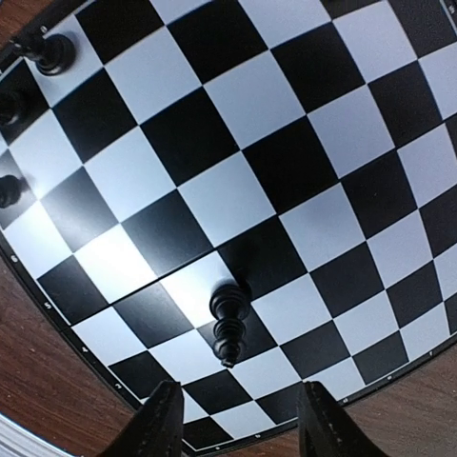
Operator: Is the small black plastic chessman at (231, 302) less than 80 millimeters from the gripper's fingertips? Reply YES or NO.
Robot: YES
